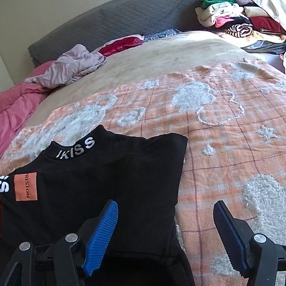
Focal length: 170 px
- Less than 40 cm between the lens and pixel (62, 214)?
- yes
- I want the one farther from the camera, pixel (215, 140) or the orange-and-white blanket @ (265, 149).
- pixel (215, 140)
- distance camera pixel (285, 61)
Report lengths in centimetres.
- around 83.1 cm
